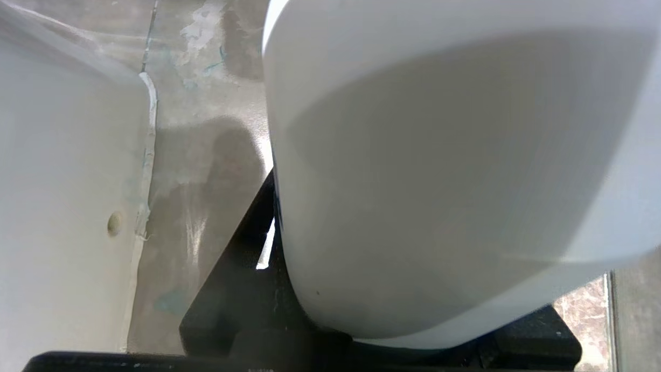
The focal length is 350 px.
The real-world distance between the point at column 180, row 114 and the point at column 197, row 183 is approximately 6 cm.
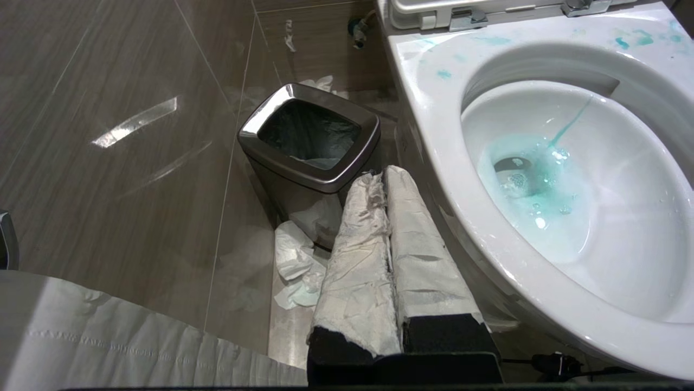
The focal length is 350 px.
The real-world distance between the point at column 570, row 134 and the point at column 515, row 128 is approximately 8 cm.
